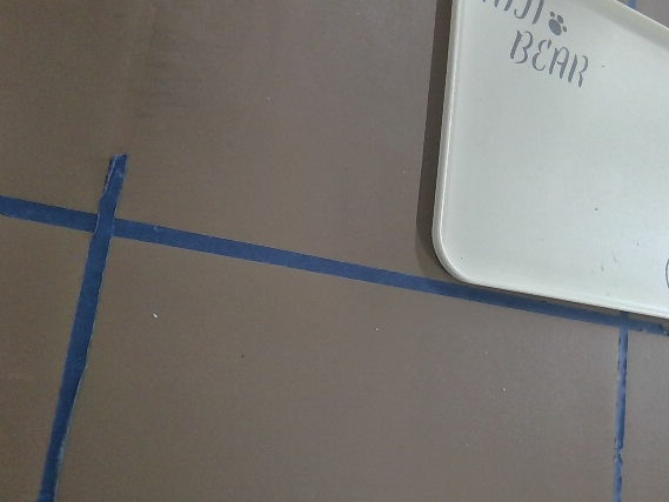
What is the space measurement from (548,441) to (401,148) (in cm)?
24.0

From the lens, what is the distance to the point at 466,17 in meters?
0.404

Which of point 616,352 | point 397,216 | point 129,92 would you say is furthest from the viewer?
point 616,352

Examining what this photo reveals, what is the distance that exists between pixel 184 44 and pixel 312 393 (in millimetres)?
217

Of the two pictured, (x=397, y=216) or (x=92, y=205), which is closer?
(x=92, y=205)

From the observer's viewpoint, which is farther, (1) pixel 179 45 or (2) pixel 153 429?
(1) pixel 179 45

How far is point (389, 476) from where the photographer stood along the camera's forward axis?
34.4 cm

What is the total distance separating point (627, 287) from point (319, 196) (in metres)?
0.280

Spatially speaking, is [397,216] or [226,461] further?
[397,216]

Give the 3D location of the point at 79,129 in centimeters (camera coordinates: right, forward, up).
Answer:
(-13.3, 29.0, 6.3)

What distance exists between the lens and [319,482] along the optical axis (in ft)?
1.065

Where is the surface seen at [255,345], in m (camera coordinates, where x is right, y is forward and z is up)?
(-0.045, 0.317, -0.054)

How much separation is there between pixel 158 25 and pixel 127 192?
98mm

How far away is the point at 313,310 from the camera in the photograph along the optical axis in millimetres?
333

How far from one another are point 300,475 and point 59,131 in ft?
0.758

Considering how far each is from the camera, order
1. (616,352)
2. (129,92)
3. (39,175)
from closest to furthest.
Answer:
(39,175)
(129,92)
(616,352)

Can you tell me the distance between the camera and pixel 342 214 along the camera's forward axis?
1.141ft

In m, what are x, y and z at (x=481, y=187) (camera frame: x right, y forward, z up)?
(0.107, 0.394, 0.046)

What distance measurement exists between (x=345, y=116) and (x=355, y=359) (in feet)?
0.510

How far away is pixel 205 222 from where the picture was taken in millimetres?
312

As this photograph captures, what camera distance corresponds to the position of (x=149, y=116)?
1.000 feet

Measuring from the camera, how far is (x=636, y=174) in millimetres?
466

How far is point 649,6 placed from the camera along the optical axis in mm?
499
